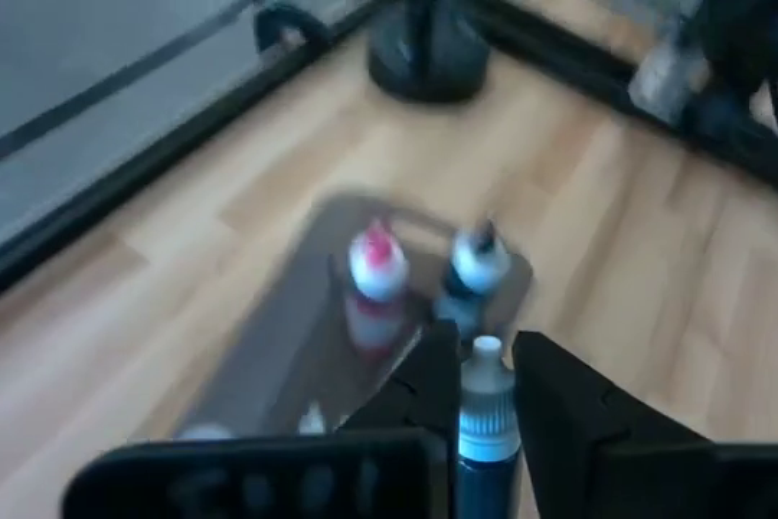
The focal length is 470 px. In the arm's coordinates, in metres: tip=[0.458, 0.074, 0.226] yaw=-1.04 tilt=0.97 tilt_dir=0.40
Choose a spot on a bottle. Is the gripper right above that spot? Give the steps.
Bottle: at (480, 261)
Going straight down, the gripper lands at: (407, 493)
Gap right in the image ≈ 0.029 m
Gap up in the image ≈ 0.111 m
Image right, in the arm's axes = (cos(yaw), sin(yaw)) = (cos(-1.04), sin(-1.04)) = (0.506, -0.862)
Image up, in the arm's axes = (-sin(yaw), cos(yaw)) = (0.862, 0.506)
Move = gap right · image right + gap up · image up = 0.029 · (0.506, -0.862) + 0.111 · (0.862, 0.506) = (0.110, 0.031) m
Target = tip + move = (0.458, 0.074) + (0.110, 0.031) = (0.568, 0.105) m
Distance to move = √(0.110² + 0.031²) = 0.114 m
Lined up (within 0.02 m)? 0.114 ≥ 0.02, so no
